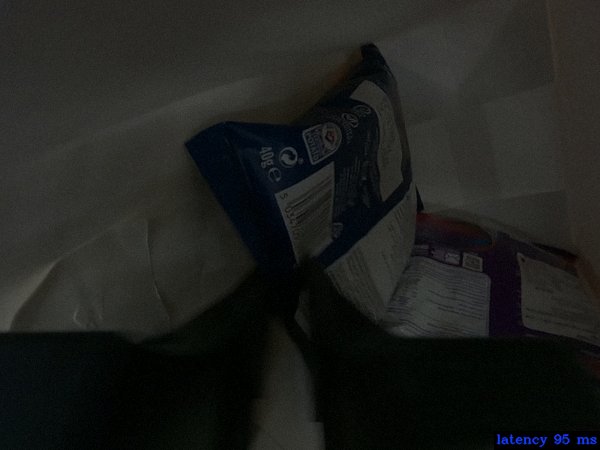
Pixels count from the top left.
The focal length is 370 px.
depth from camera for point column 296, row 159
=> ~0.117 metres
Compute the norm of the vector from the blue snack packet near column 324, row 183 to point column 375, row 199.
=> ~0.050 metres
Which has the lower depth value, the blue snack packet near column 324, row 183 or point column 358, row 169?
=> the blue snack packet near column 324, row 183
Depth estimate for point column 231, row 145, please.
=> ~0.105 metres
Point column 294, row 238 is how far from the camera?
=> ~0.122 metres
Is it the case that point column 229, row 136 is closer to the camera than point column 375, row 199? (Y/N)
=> Y
